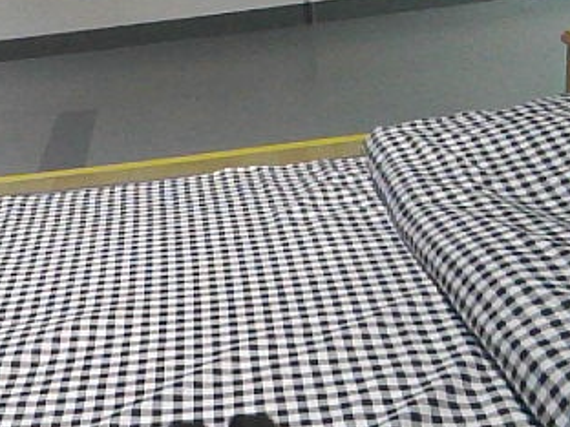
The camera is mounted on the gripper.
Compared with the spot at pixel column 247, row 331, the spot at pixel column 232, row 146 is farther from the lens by 7 feet.
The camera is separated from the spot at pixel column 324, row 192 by 5 feet.
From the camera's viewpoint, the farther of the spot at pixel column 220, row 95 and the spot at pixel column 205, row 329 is the spot at pixel column 220, row 95.
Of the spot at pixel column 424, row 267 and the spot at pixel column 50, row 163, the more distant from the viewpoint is the spot at pixel column 50, row 163.
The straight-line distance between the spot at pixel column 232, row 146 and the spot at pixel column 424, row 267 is 7 feet.
